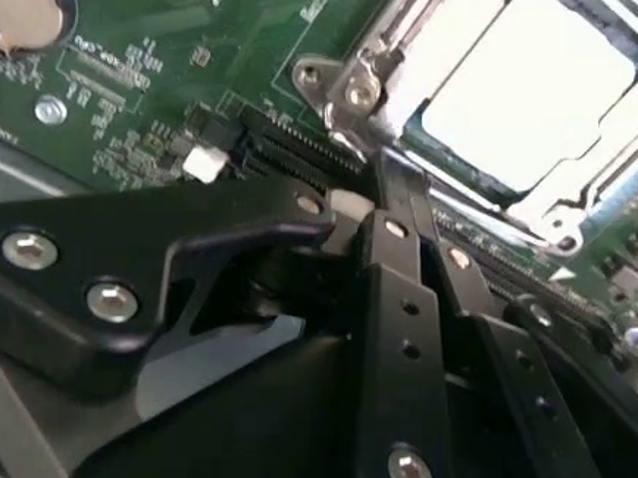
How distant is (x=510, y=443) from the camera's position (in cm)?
7.9

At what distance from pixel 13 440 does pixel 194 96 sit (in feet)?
0.342

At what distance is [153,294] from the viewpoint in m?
0.078

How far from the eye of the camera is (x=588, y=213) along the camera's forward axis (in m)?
0.172

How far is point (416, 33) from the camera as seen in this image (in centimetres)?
13.8

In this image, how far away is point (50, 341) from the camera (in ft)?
0.227

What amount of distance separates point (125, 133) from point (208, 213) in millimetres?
76

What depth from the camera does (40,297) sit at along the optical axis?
2.75 inches

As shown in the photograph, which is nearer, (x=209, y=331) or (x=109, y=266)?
(x=109, y=266)

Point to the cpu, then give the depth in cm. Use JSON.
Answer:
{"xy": [535, 75], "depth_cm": 14.1}

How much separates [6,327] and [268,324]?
52 millimetres

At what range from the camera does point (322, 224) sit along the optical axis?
0.372 ft

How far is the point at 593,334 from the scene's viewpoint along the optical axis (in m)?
0.194

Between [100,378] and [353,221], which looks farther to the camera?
[353,221]

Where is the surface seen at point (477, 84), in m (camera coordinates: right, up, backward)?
(0.040, 0.039, -0.143)

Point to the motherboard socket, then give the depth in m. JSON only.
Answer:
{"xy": [381, 46], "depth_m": 0.141}

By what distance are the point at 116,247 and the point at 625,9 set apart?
0.426ft

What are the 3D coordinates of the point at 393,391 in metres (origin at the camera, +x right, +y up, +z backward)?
(0.010, -0.020, -0.076)

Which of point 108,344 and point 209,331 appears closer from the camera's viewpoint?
point 108,344
